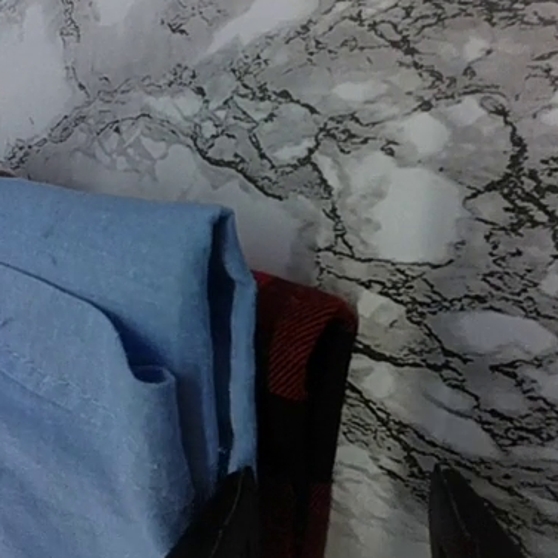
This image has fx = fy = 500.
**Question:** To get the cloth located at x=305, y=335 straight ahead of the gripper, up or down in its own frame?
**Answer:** up

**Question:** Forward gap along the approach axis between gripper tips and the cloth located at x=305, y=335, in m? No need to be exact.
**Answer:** 0.02 m

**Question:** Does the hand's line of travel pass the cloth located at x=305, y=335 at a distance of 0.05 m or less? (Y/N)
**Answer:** Y

